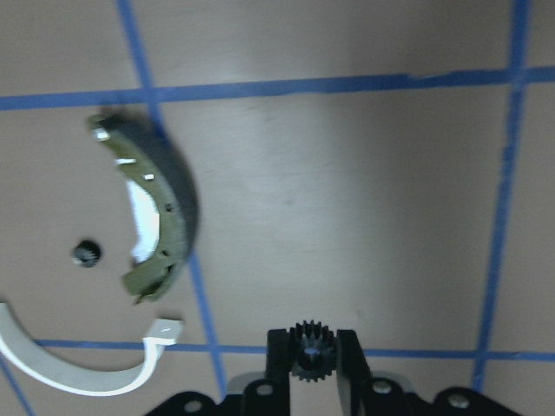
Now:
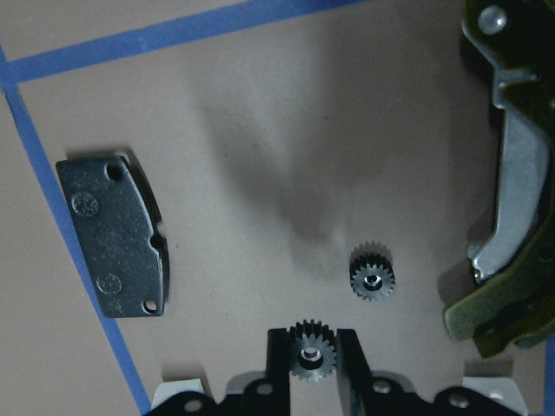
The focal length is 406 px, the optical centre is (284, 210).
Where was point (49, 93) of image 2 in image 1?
out of view
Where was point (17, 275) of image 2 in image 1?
out of view
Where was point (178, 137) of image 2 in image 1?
out of view
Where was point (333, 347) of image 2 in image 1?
on the gripper
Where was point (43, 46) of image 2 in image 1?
out of view
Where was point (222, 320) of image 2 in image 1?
out of view
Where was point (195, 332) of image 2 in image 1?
out of view
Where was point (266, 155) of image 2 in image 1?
out of view
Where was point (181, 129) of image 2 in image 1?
out of view
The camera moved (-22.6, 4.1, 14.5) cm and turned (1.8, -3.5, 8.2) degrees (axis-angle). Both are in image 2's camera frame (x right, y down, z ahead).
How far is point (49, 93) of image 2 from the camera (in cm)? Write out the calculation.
Match in image 1: out of view, so can't triangulate
Estimated depth ~ 18.6 cm
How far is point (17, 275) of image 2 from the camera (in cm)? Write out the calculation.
Match in image 1: out of view, so can't triangulate
Estimated depth ~ 22.5 cm
